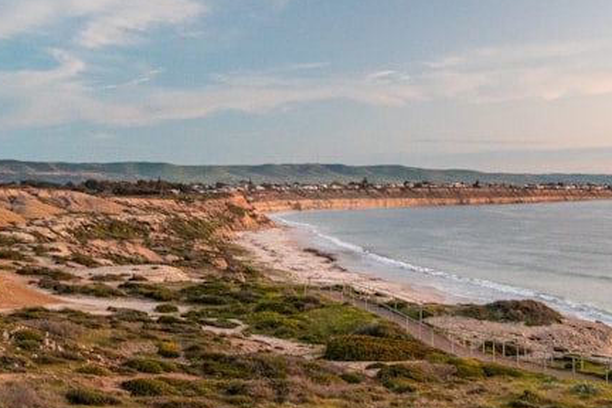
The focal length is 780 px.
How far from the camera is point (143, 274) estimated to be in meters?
72.9

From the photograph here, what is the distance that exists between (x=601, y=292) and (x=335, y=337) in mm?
39115

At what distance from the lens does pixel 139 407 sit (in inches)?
1000

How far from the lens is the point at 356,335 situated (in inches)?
1708

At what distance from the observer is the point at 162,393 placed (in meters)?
27.9

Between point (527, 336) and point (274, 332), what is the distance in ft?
51.0

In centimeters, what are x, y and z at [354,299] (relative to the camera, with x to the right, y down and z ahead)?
(400, 735, 6092)

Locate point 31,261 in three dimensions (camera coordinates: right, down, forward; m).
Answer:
(-21.57, 4.51, 69.76)

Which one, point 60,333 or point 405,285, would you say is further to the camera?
point 405,285

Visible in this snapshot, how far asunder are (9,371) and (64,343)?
20.0 ft

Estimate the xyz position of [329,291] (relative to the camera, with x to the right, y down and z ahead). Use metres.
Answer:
(2.21, 7.10, 65.14)

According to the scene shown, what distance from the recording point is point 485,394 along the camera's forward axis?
102 feet

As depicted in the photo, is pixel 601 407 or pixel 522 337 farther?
pixel 522 337

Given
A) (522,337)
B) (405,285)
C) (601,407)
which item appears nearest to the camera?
(601,407)

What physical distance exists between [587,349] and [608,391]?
1294 centimetres

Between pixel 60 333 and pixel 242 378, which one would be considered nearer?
pixel 242 378

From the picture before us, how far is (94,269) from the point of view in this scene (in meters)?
74.4

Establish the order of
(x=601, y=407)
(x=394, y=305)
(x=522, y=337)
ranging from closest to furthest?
(x=601, y=407), (x=522, y=337), (x=394, y=305)

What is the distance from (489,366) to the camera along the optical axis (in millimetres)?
38616

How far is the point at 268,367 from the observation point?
33.8m

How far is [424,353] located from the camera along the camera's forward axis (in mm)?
40606

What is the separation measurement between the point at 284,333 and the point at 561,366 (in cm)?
1581

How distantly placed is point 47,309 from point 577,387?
29383 mm
